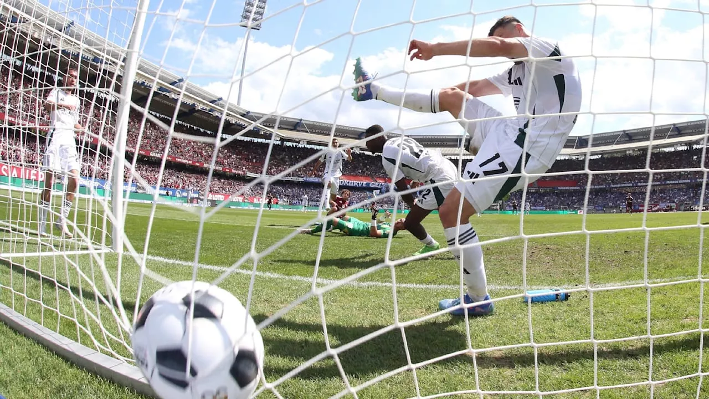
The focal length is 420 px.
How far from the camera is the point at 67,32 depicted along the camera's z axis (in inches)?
121

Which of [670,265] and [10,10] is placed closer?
[10,10]

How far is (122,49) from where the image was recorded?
216 cm

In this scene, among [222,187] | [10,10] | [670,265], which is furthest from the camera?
[222,187]

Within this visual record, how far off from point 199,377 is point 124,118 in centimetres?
206

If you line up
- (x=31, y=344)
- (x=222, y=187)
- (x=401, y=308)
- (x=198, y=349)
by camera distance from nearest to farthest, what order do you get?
(x=198, y=349) → (x=31, y=344) → (x=401, y=308) → (x=222, y=187)

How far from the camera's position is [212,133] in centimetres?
221

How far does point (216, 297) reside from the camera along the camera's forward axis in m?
1.36

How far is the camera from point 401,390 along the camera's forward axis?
1.59m

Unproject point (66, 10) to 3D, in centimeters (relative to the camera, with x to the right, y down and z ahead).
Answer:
(-187, -122, 275)

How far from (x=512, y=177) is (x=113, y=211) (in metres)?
3.00

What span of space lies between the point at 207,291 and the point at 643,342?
2.00 m

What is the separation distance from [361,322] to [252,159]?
35.9 m

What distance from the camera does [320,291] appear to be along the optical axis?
4.72 feet

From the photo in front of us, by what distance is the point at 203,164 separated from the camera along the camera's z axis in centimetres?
3369

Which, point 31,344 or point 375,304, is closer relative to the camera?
point 31,344

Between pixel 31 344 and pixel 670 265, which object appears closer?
pixel 31 344

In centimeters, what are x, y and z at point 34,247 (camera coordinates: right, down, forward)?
(-357, 53, 472)

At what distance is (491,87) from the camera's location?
125 inches

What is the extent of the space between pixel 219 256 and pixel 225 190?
29957 millimetres

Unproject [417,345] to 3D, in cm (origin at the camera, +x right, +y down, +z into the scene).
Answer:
(30, 71, 205)

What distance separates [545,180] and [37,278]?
4204cm

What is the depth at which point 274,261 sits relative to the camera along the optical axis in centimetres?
444
